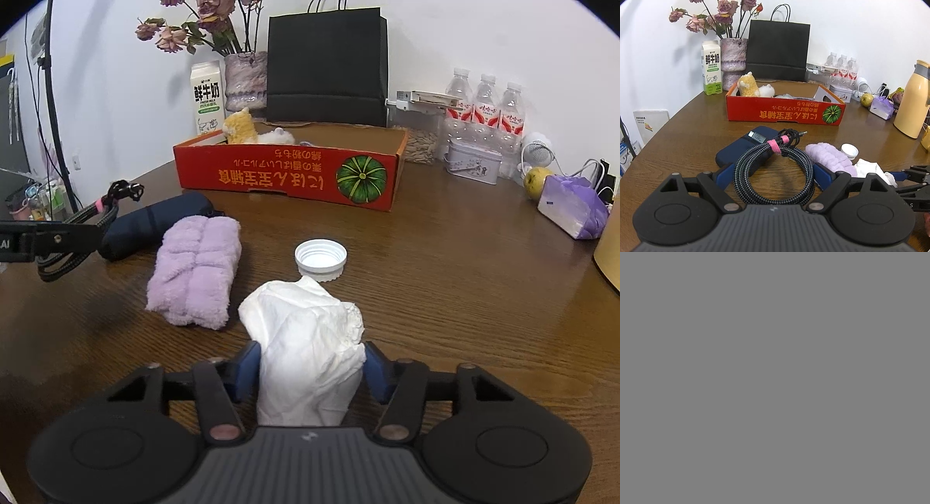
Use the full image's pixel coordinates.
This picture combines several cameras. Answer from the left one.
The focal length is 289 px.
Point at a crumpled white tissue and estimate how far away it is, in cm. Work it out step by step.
Location: (310, 340)
Endpoints: (260, 360), (363, 343)
Apparent size = sqrt((363 - 260)^2 + (360 - 343)^2) = 104 px
Real size: about 4.5 cm
Depth = focal length * real size / apparent size = 289 * 4.5 / 104 = 12.5 cm
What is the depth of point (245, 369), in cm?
10.2
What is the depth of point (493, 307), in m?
0.199
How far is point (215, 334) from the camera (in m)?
0.183
